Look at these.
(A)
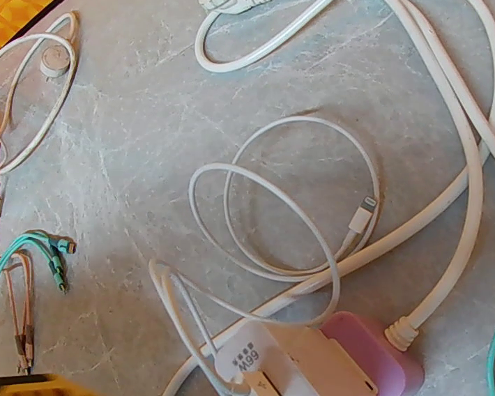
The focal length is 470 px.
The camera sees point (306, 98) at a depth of two hundred eighty-five millimetres.
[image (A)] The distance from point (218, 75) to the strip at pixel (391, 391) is two hundred forty-nine millimetres.
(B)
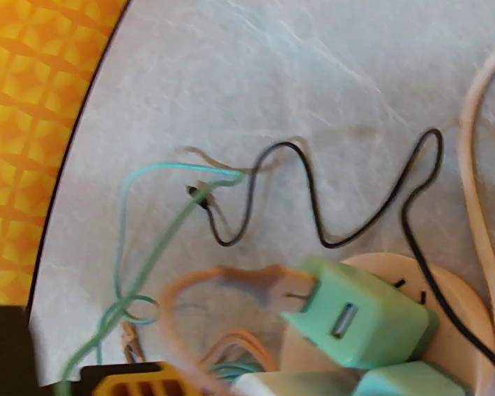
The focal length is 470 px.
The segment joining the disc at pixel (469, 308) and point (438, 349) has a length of twenty-two millimetres.
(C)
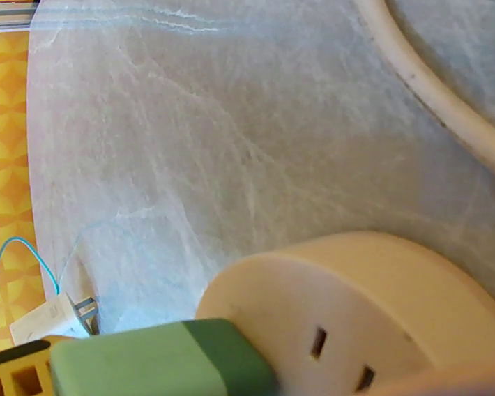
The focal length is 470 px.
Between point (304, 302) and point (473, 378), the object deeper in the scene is point (304, 302).
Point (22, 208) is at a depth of five hundred eighty-two millimetres.
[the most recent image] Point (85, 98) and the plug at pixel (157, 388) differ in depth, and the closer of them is the plug at pixel (157, 388).
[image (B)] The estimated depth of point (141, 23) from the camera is five hundred fifty-eight millimetres.
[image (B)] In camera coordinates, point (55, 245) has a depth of five hundred seventy-eight millimetres.
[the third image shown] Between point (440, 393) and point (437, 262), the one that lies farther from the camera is point (437, 262).
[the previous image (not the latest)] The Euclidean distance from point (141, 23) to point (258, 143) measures three hundred forty millimetres.
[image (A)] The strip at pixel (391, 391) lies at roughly one hundred seventy-eight millimetres from the camera.
